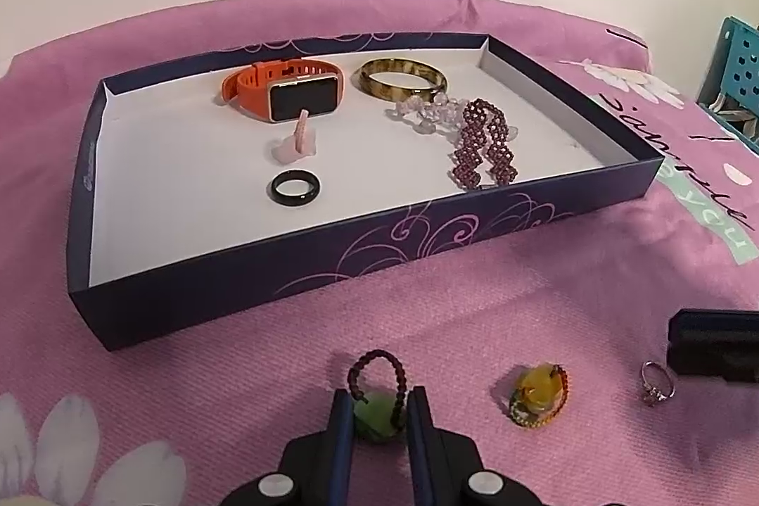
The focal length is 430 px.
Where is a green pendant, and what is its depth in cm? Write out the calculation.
Position in the image: (375, 410)
Edges: (374, 390), (378, 442)
Span in pixels = sqrt((378 - 374)**2 + (442 - 390)**2) = 52 px
Real span ~ 1.6 cm
Depth = focal length * real span / span in pixels = 430 * 1.6 / 52 = 13.2 cm
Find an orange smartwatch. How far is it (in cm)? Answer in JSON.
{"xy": [277, 89], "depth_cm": 21.3}
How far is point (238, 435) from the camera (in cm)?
12.0
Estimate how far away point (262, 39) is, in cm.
31.0
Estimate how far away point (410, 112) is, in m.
0.25
